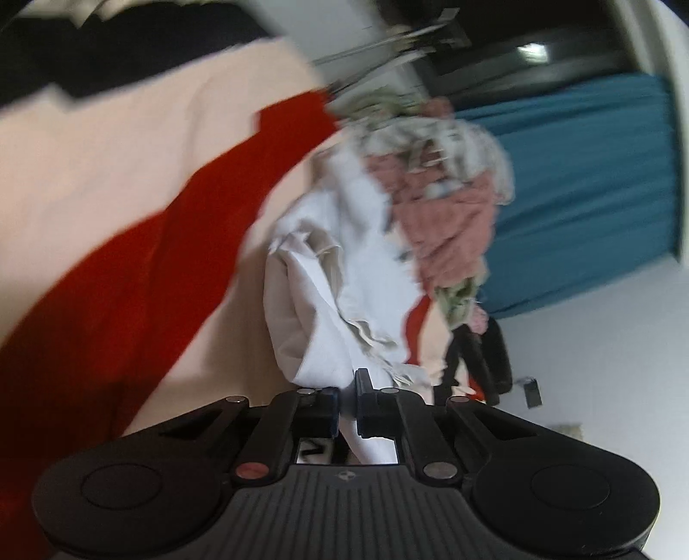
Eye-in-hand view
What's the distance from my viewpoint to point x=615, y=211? 1.43 meters
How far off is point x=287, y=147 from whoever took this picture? 0.35 meters
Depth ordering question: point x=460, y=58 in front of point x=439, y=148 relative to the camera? No
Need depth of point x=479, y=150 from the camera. 1.13 meters
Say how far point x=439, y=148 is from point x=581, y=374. 1.52 meters
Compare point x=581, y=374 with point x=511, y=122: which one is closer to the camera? Point x=511, y=122
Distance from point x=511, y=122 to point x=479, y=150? 0.43 meters
